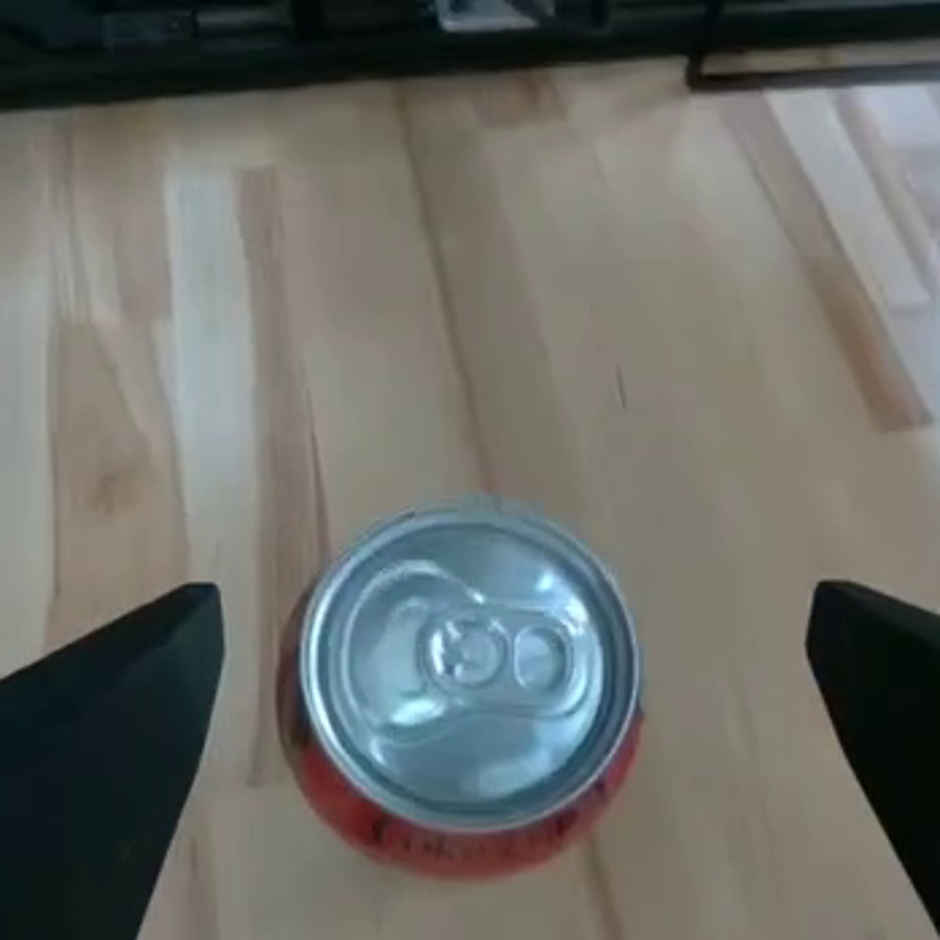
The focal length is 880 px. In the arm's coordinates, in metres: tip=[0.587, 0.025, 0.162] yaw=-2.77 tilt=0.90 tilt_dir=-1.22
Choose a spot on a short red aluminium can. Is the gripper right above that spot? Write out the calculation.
Short red aluminium can: pixel (470, 682)
Going straight down, the gripper lands at: (515, 701)
Gap right in the image: about -0.007 m
Gap up in the image: about 0.002 m
Image right, in the arm's axes = (cos(yaw), sin(yaw)) = (cos(-2.77), sin(-2.77)) = (-0.932, -0.363)
Image up, in the arm's axes = (-sin(yaw), cos(yaw)) = (0.363, -0.932)
Move = gap right * image right + gap up * image up = -0.007 * (-0.932, -0.363) + 0.002 * (0.363, -0.932) = (0.007, 0.001) m
Target = tip + move = (0.587, 0.025) + (0.007, 0.001) = (0.594, 0.026) m
Distance to move = sqrt(0.007^2 + 0.001^2) = 0.007 m
Lined up (within 0.02 m)? 0.007 < 0.02, so yes
